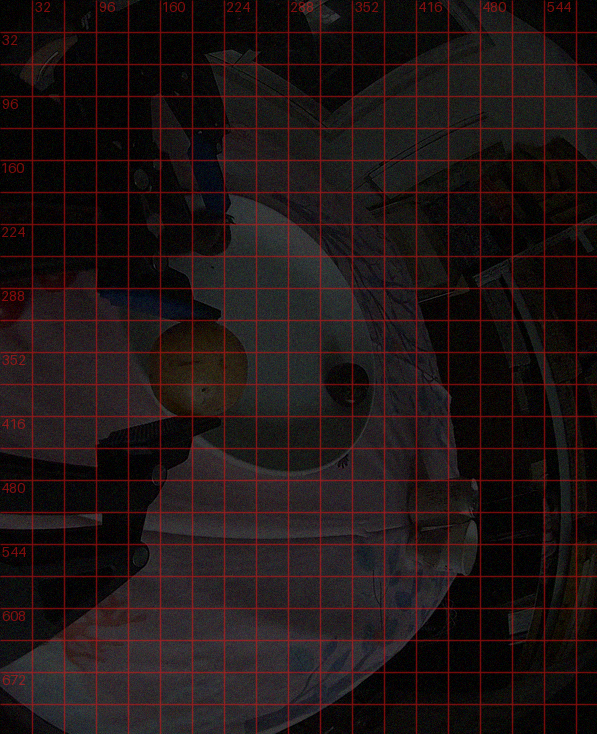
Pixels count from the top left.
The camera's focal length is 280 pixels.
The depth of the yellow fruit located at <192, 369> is 4 inches.
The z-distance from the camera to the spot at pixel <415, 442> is 15 inches.
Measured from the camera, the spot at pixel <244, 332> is 9 inches away.
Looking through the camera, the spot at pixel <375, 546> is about 10 inches away.
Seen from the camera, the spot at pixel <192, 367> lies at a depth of 4 inches.
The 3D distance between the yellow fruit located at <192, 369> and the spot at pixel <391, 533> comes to 12 inches.
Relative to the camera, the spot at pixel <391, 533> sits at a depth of 11 inches.
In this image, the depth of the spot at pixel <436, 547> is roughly 10 inches.
